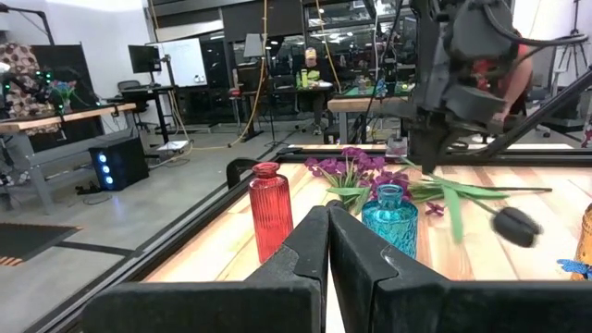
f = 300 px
To get the blue vase at [389, 213] more centred, should the arm rotate the camera a bit right? Format: JSON
Answer: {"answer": "yes"}
To spot the blue vase at [389, 213] near the beginning of an edge-to-edge sweep of the photo, should the sweep begin at the right or left edge? Format: JSON
Answer: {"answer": "right"}
If the gripper moved right, as seen from its wrist camera, would that carry it toward the red vase at [268, 186]? Format: JSON
Answer: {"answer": "no"}
